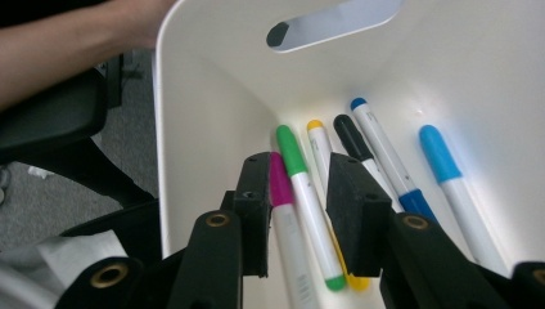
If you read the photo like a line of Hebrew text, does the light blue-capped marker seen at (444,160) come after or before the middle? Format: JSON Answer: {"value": "before"}
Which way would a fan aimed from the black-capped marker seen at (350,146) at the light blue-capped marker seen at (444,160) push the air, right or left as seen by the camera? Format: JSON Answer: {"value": "right"}
